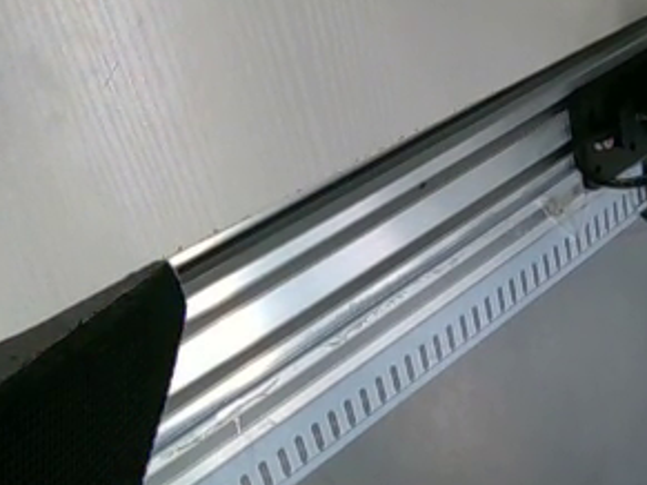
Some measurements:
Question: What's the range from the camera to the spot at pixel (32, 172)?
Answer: 35 cm

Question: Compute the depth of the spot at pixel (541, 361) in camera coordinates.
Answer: 58 cm

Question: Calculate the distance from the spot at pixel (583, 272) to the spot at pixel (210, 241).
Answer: 30 cm

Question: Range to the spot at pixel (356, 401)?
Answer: 49 cm

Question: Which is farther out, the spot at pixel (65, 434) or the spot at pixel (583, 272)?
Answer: The spot at pixel (583, 272)

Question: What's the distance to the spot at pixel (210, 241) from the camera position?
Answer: 41 cm

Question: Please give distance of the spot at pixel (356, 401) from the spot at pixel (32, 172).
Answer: 22 cm

